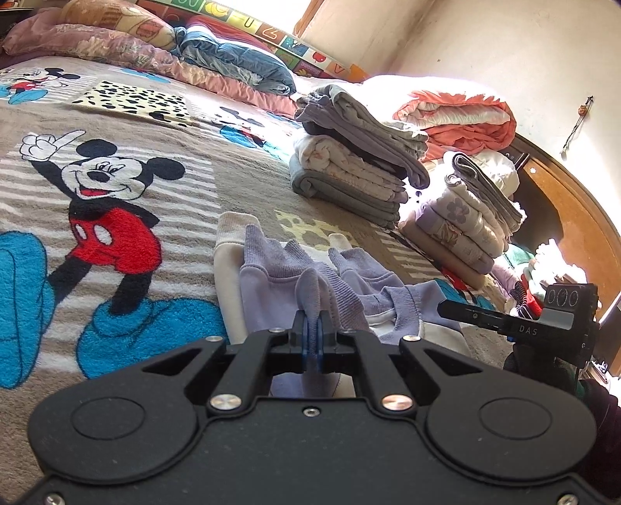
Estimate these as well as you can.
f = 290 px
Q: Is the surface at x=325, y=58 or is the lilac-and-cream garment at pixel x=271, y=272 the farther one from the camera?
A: The surface at x=325, y=58 is the farther one.
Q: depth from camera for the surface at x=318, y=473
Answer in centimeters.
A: Looks like 4.0 cm.
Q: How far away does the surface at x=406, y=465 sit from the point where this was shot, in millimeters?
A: The camera is 41 mm from the surface at x=406, y=465.
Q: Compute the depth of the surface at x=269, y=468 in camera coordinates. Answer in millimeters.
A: It's 41 mm away.
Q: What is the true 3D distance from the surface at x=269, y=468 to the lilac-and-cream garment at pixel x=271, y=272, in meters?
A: Around 0.172 m.
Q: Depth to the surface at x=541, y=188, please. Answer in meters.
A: It's 0.946 m away.
